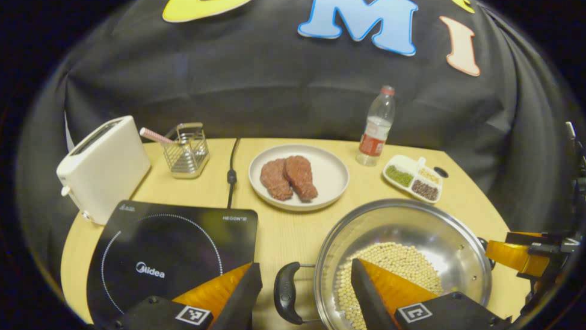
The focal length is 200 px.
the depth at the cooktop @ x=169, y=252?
I'd say 0.197 m.
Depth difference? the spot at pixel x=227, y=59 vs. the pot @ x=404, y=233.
Approximately 0.161 m.
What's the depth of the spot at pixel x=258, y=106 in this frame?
It's roughly 0.523 m from the lens.
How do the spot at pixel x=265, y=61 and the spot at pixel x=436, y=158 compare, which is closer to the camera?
The spot at pixel x=265, y=61.
